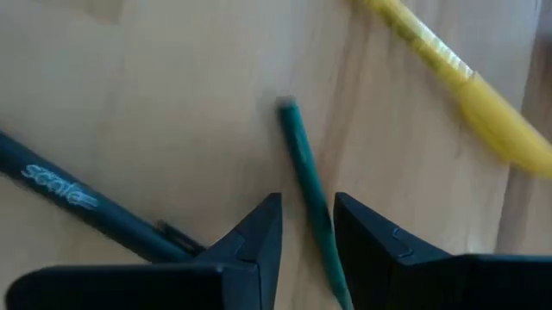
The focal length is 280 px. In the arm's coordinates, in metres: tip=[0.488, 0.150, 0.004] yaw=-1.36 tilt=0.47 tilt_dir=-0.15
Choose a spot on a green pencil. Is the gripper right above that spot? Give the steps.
Green pencil: pixel (304, 176)
Where the gripper would land: (307, 203)
Offset right in the image ~ -0.002 m
Offset up in the image ~ 0.011 m
Image right, in the arm's axes = (cos(yaw), sin(yaw)) = (cos(-1.36), sin(-1.36)) = (0.209, -0.978)
Image up, in the arm's axes = (-sin(yaw), cos(yaw)) = (0.978, 0.209)
Move = offset right * image right + offset up * image up = -0.002 * (0.209, -0.978) + 0.011 * (0.978, 0.209) = (0.010, 0.004) m
New position = tip + move = (0.488, 0.150) + (0.010, 0.004) = (0.498, 0.154) m
Distance to move = sqrt(0.010**2 + 0.004**2) = 0.011 m
Lined up (within 0.02 m)? 0.011 < 0.02, so yes
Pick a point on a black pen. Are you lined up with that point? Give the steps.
Black pen: pixel (78, 202)
Where the gripper would land: (307, 203)
Offset right in the image ~ -0.077 m
Offset up in the image ~ 0.001 m
Image right, in the arm's axes = (cos(yaw), sin(yaw)) = (cos(-1.36), sin(-1.36)) = (0.209, -0.978)
Image up, in the arm's axes = (-sin(yaw), cos(yaw)) = (0.978, 0.209)
Move = offset right * image right + offset up * image up = -0.077 * (0.209, -0.978) + 0.001 * (0.978, 0.209) = (-0.015, 0.076) m
New position = tip + move = (0.488, 0.150) + (-0.015, 0.076) = (0.473, 0.226) m
Distance to move = sqrt((-0.015)**2 + 0.076**2) = 0.077 m
Lined up (within 0.02 m)? 0.077 >= 0.02, so no
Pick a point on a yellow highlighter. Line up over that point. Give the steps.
Yellow highlighter: pixel (467, 73)
Where the gripper would land: (307, 203)
Offset right in the image ~ 0.068 m
Offset up in the image ~ 0.054 m
Image right, in the arm's axes = (cos(yaw), sin(yaw)) = (cos(-1.36), sin(-1.36)) = (0.209, -0.978)
Image up, in the arm's axes = (-sin(yaw), cos(yaw)) = (0.978, 0.209)
Move = offset right * image right + offset up * image up = 0.068 * (0.209, -0.978) + 0.054 * (0.978, 0.209) = (0.067, -0.055) m
New position = tip + move = (0.488, 0.150) + (0.067, -0.055) = (0.555, 0.095) m
Distance to move = sqrt(0.067**2 + (-0.055)**2) = 0.087 m
Lined up already (within 0.02 m)? 0.087 >= 0.02, so no
